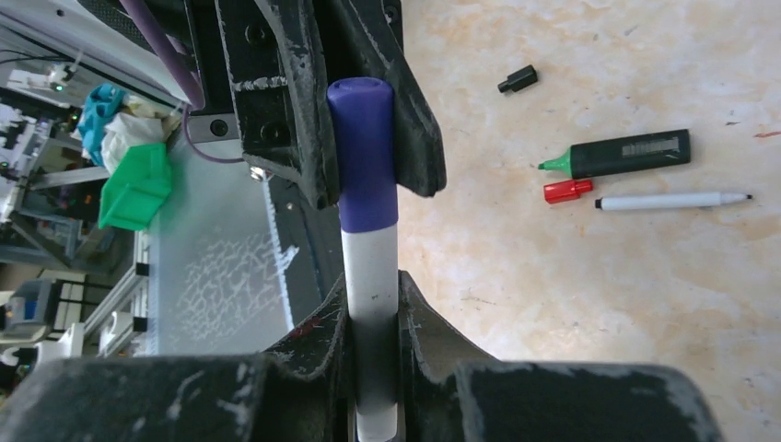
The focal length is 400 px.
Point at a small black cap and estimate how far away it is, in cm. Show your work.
Position in the image: (518, 79)
Edge pixels: (498, 90), (535, 72)
Size in pixels = sqrt((535 - 498)^2 + (90 - 72)^2) = 41 px
Actual size ≈ 3.4 cm
Depth = focal length * actual size / size in pixels = 400 * 3.4 / 41 = 33.2 cm
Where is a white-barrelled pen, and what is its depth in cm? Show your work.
Position in the image: (372, 304)
Edge pixels: (344, 260), (397, 258)
Size in pixels = sqrt((397 - 344)^2 + (260 - 258)^2) = 53 px
Actual size ≈ 1.3 cm
Depth = focal length * actual size / size in pixels = 400 * 1.3 / 53 = 9.8 cm
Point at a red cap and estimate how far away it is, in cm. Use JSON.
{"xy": [566, 191], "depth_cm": 29.9}
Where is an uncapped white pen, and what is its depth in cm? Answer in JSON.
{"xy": [672, 200], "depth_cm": 25.7}
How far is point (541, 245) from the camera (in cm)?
31.3
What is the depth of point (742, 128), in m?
0.249
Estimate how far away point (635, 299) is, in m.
0.262
